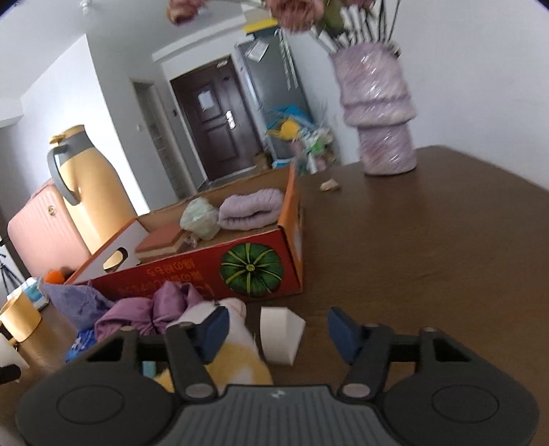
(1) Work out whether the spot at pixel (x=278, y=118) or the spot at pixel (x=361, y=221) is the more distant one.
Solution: the spot at pixel (x=278, y=118)
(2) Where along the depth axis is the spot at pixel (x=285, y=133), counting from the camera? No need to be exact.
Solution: 258 centimeters
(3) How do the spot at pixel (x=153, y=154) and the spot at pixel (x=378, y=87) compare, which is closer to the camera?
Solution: the spot at pixel (x=378, y=87)
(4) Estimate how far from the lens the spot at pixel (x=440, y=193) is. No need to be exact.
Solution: 33 centimeters
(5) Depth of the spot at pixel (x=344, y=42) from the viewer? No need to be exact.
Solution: 38 centimeters
